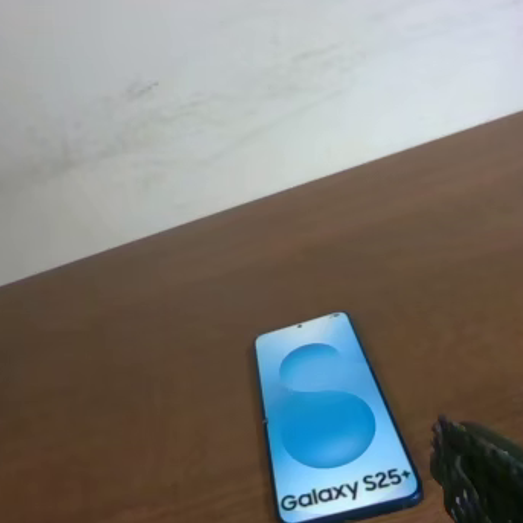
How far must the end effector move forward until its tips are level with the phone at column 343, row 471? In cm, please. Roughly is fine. Around 12 cm forward.
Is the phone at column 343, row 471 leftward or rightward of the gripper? Right for the phone at column 343, row 471.
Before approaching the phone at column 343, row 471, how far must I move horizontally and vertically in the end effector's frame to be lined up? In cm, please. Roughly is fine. The gripper should go 7 cm right and 15 cm down.
